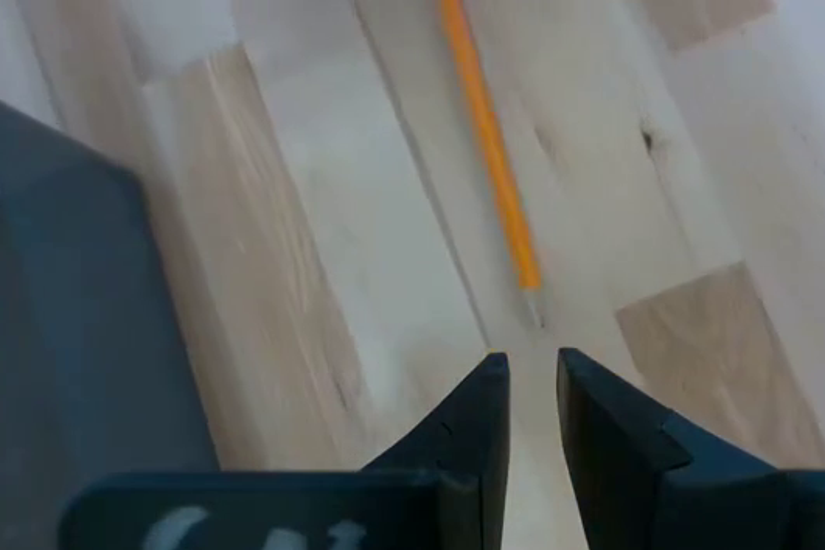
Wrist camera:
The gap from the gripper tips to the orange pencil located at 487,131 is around 9.8 cm.
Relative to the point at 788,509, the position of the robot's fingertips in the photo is higher.
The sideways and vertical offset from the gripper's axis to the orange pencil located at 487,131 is 0.9 cm to the left and 4.6 cm up.
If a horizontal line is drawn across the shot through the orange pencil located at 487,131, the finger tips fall below it.
